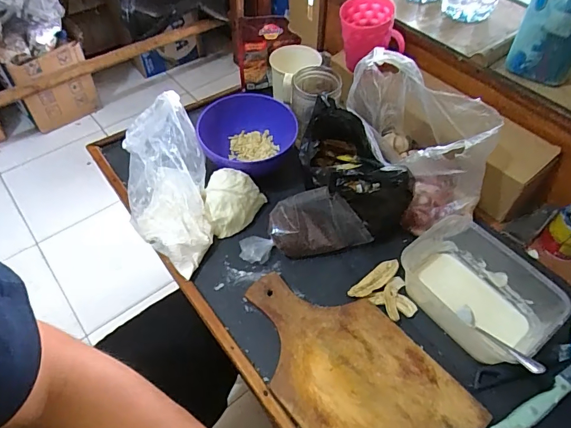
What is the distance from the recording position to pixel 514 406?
467mm

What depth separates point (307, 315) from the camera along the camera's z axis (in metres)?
0.526

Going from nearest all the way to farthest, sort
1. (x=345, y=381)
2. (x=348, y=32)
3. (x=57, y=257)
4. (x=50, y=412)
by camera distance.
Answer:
1. (x=50, y=412)
2. (x=345, y=381)
3. (x=348, y=32)
4. (x=57, y=257)

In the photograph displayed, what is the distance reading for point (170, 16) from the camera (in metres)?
1.617

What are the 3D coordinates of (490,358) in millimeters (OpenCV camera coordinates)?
(235, 166, 480)

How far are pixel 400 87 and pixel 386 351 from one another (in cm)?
32.8

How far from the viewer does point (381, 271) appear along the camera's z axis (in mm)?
559

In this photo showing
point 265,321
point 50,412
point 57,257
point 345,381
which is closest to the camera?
point 50,412

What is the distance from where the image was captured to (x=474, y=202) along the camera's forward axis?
58.9cm

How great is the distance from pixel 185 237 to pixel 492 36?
1.788ft

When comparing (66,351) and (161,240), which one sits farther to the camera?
(161,240)

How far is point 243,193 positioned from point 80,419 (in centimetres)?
34.9

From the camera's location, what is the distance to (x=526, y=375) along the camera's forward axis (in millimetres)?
481

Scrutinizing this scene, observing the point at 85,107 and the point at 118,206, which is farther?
the point at 85,107

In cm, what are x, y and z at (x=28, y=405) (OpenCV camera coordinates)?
(-18.1, 13.4, 29.4)

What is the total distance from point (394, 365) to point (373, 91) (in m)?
0.346

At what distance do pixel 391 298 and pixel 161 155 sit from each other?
0.382m

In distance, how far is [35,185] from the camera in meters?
1.514

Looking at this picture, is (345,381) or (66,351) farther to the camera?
(345,381)

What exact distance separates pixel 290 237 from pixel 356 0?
38.9 centimetres

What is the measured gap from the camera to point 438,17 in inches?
27.42

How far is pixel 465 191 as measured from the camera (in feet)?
1.849

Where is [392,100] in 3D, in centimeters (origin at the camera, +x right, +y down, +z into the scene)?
(14.1, -15.0, 55.2)
